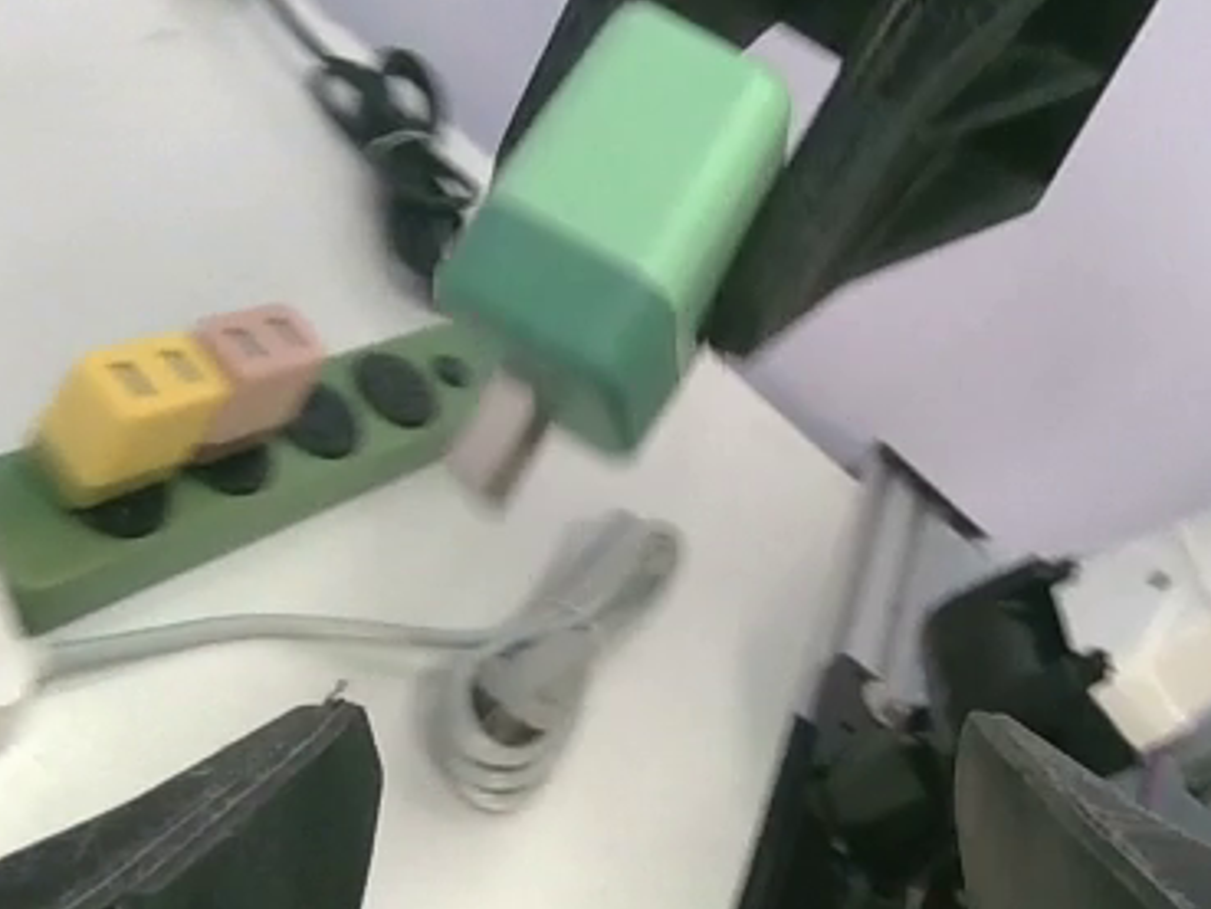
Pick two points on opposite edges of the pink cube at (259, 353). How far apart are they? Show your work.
True size ≈ 4.1 cm
Endpoints: (257, 306), (264, 434)
Apparent size = √((264 - 257)² + (434 - 306)²) = 128 px
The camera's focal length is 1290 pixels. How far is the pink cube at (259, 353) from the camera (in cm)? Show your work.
Distance = focal length · true size / apparent size = 1290 · 4.1 / 128 = 41.3 cm
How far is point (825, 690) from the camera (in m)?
0.612
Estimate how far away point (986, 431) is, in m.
0.777
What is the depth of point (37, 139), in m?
0.492
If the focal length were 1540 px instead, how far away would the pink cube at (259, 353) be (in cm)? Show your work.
Distance = focal length · true size / apparent size = 1540 · 4.1 / 128 = 49.3 cm
